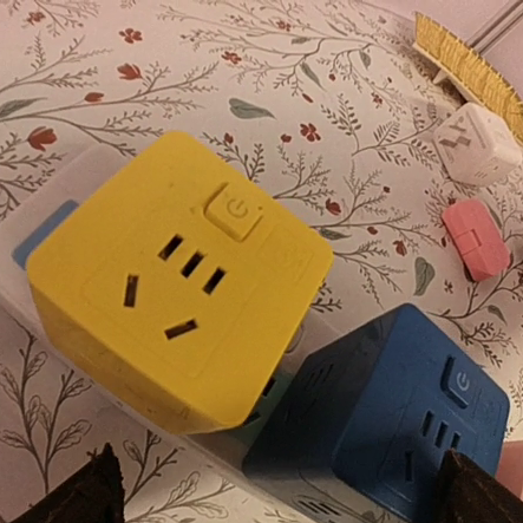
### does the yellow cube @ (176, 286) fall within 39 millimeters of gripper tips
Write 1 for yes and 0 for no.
0

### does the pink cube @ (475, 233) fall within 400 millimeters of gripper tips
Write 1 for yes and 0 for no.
1

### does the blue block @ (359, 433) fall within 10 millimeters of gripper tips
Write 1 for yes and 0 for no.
0

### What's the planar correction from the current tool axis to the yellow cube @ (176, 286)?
23 millimeters left, then 48 millimeters up

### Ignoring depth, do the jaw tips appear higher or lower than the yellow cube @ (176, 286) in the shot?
lower

